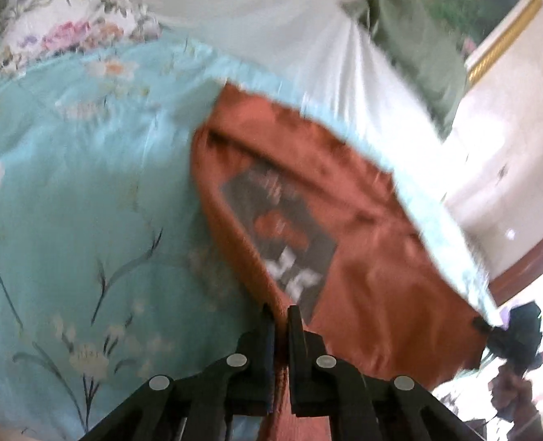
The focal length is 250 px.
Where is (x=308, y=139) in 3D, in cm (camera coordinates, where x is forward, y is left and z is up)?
(50.3, -7.5, 16.9)

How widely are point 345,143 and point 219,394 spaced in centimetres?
59.1

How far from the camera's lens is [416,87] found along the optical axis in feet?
2.135

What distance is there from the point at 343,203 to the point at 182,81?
1.210ft

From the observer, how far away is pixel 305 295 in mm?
243

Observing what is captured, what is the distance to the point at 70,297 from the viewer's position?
4.97 inches

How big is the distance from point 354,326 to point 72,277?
27.5cm

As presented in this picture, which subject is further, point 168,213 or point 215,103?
point 215,103

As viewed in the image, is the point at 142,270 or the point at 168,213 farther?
the point at 168,213

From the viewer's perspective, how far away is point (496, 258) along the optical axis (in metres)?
1.447

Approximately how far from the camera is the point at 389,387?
61 millimetres

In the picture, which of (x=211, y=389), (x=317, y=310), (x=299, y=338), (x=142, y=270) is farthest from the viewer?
(x=317, y=310)

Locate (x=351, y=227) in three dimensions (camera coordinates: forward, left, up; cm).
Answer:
(39.2, -12.8, -0.9)

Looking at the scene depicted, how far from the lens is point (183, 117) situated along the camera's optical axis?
1.101 feet

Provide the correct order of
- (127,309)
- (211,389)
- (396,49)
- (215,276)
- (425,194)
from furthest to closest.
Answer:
(425,194), (396,49), (215,276), (127,309), (211,389)

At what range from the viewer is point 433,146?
80.7cm

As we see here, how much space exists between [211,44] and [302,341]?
0.697m

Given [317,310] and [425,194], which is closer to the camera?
[317,310]

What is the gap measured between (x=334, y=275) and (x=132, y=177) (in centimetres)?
24.8

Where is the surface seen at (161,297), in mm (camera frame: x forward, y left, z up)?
(170, 83, -55)

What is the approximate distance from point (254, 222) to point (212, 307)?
11.1 centimetres

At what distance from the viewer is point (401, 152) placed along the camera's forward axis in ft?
2.648

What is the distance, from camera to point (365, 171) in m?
0.582
